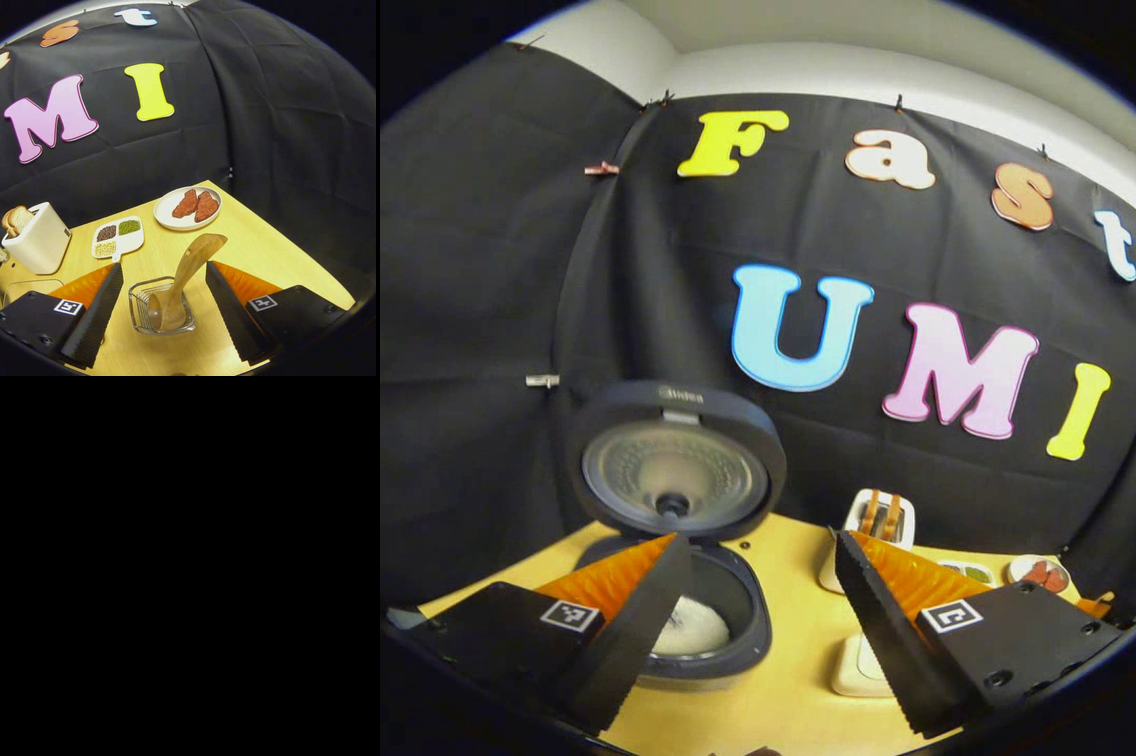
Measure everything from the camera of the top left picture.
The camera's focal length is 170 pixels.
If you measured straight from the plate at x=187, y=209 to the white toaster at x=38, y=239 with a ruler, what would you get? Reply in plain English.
Around 42.8 cm.
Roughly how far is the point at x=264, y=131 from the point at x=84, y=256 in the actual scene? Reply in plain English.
Straight line: 84.8 cm.
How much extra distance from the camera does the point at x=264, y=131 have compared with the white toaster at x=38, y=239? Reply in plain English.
Something like 36.7 cm.
